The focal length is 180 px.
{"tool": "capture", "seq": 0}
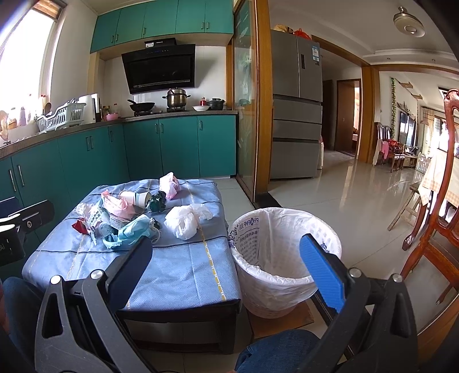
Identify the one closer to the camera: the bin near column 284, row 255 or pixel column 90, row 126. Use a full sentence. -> Between the bin near column 284, row 255 and pixel column 90, row 126, the one closer to the camera is the bin near column 284, row 255.
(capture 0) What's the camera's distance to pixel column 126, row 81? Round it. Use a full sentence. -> By my estimate, pixel column 126, row 81 is 1.8 m from the camera.
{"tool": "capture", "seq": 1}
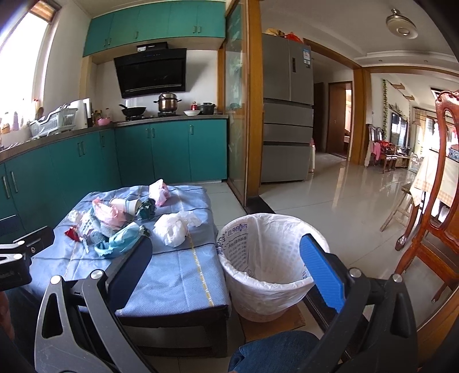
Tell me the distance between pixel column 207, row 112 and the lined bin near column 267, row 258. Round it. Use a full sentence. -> In the real scene, pixel column 207, row 112 and the lined bin near column 267, row 258 are separated by 1.8 m, point to point.
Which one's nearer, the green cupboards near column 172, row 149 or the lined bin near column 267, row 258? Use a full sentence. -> Of the green cupboards near column 172, row 149 and the lined bin near column 267, row 258, the camera is closer to the lined bin.
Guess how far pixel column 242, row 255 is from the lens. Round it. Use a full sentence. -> Seen from the camera, pixel column 242, row 255 lies at a depth of 0.5 m.
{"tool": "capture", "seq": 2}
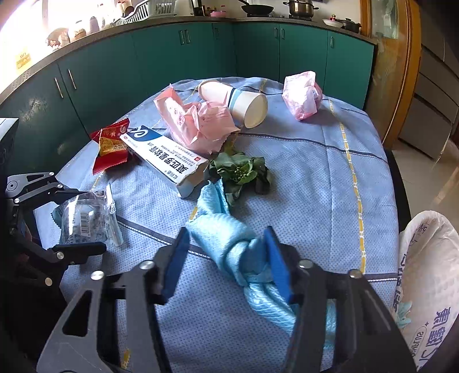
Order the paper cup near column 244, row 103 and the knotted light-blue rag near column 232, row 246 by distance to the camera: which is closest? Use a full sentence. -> In the comparison between the paper cup near column 244, row 103 and the knotted light-blue rag near column 232, row 246, the closer to the camera is the knotted light-blue rag.
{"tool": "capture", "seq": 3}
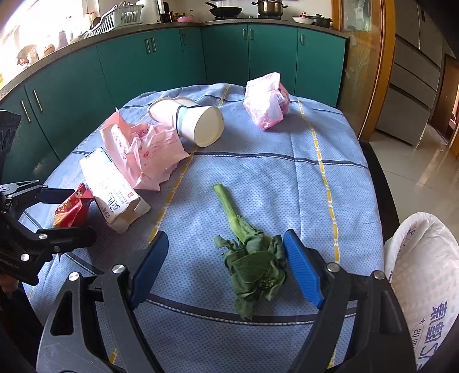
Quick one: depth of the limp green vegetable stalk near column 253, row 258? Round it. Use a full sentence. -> The limp green vegetable stalk near column 253, row 258 appears at a camera distance of 0.1 m.
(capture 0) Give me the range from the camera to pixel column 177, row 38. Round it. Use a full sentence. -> The z-distance from the camera to pixel column 177, row 38 is 1.6 m.
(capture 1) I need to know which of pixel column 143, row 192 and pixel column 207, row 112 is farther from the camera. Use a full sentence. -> Of pixel column 143, row 192 and pixel column 207, row 112, the more distant from the viewpoint is pixel column 207, row 112.
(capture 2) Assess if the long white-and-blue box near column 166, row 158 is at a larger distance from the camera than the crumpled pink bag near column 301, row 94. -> no
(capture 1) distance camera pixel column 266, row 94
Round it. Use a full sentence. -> Pixel column 266, row 94 appears at a camera distance of 1.7 m.
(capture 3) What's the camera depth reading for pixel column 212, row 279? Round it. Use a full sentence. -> Relative to the camera, pixel column 212, row 279 sits at a depth of 0.1 m.
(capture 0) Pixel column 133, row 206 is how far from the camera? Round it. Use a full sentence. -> Seen from the camera, pixel column 133, row 206 lies at a depth of 0.5 m.
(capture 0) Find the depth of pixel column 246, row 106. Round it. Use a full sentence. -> Relative to the camera, pixel column 246, row 106 sits at a depth of 1.6 m.
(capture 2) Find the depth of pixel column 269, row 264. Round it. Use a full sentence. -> Pixel column 269, row 264 appears at a camera distance of 0.1 m.
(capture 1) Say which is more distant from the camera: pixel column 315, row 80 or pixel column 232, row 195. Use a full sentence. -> Between pixel column 315, row 80 and pixel column 232, row 195, the one lying at greater depth is pixel column 315, row 80.
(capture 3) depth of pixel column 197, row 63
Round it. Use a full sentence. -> Pixel column 197, row 63 lies at roughly 1.3 m from the camera.
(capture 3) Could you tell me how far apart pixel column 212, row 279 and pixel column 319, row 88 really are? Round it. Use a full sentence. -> Pixel column 319, row 88 lies at a distance from pixel column 212, row 279 of about 1.7 m.
